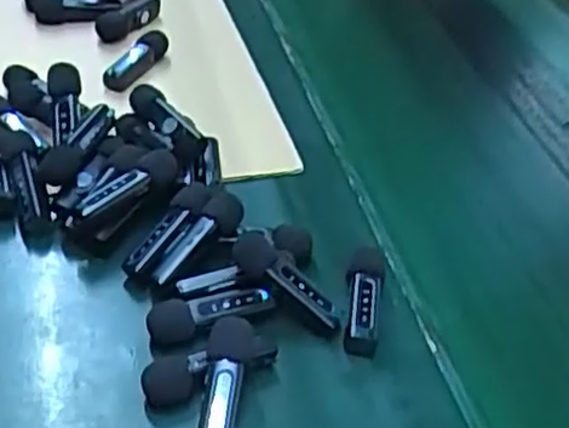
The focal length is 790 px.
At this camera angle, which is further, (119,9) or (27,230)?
(119,9)

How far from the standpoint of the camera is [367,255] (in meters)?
0.42

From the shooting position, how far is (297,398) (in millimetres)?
360

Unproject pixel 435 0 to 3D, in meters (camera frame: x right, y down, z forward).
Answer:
(0.267, -0.378, 1.427)

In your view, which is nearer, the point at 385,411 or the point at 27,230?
the point at 385,411

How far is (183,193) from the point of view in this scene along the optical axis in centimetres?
42.6

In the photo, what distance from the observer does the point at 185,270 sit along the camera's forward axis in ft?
1.31

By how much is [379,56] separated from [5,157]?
4.111ft

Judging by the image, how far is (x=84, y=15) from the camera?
0.59 metres

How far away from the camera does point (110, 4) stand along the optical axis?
0.59 m

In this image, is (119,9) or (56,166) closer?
(56,166)

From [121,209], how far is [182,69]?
0.621 ft

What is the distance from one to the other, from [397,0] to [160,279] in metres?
1.26

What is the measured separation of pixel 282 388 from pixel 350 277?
0.265 ft

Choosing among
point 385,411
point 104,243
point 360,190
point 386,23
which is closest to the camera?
point 385,411

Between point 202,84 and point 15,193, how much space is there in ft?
0.63

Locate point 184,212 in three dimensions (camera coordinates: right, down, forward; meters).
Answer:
(-0.052, -0.001, 0.414)

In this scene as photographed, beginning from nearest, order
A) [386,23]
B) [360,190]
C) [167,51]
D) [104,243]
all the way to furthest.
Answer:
1. [104,243]
2. [360,190]
3. [167,51]
4. [386,23]

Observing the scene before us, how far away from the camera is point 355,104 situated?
5.413ft

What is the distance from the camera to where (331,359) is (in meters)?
0.38

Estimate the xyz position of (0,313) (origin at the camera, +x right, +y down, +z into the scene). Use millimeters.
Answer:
(-142, 50, 390)

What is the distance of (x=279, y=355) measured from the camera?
375 millimetres

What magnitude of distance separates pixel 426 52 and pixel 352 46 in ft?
0.51
